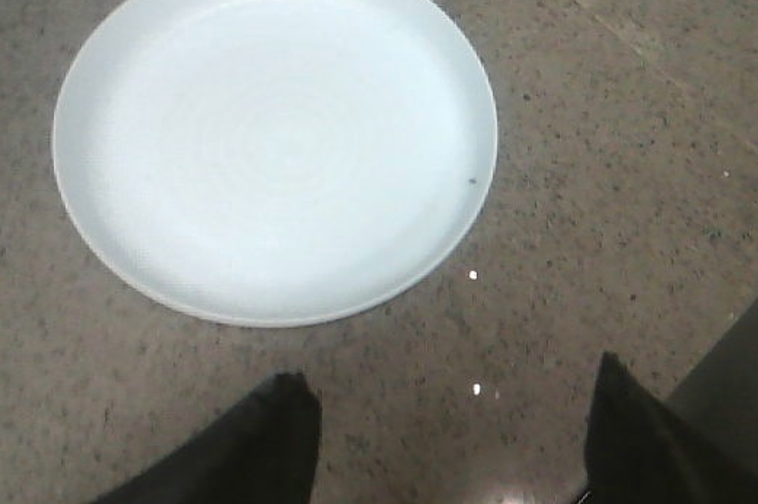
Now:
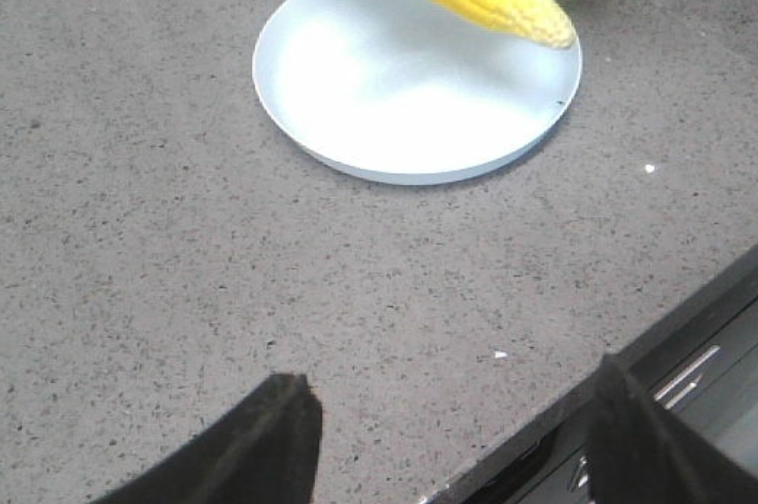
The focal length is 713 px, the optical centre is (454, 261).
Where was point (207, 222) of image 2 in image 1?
[29, 392]
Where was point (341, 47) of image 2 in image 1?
[182, 92]
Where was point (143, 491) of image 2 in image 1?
on the gripper
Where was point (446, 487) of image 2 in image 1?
out of view
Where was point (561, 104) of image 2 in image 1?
[476, 184]
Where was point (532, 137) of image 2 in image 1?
[441, 243]
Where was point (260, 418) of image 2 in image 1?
on the gripper
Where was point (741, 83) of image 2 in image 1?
[683, 127]
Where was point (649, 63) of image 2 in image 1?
[576, 100]
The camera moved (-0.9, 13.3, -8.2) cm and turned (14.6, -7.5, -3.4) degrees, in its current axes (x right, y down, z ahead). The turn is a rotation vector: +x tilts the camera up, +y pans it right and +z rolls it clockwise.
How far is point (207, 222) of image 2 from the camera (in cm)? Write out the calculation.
Match in image 1: (29, 392)
Lens distortion: small
Without the rotation = (29, 392) rotated by (-14.6, 7.5, 3.4) degrees = (109, 553)
Shift in y = 553 - 222 = 331 px
Pixels from centre = 553 - 261 = 292 px
Depth = (focal length · move down - pixels from centre · move ahead) / shift = (713 · 13.3 - 292 · (-8.2)) / 331 = (9482.9 - (-2394.4)) / 331 = 11877.3 / 331 = 35.9 cm
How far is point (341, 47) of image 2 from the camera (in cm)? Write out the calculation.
Match in image 1: (182, 92)
Lens distortion: small
Without the rotation = (182, 92) rotated by (-14.6, 7.5, 3.4) degrees = (295, 268)
Shift in y = 268 - 47 = 221 px
Pixels from centre = 268 - 261 = 7 px
Depth = (focal length · move down - pixels from centre · move ahead) / shift = (713 · 13.3 - 7 · (-8.2)) / 221 = (9482.9 - (-57.4)) / 221 = 9540.3 / 221 = 43.2 cm
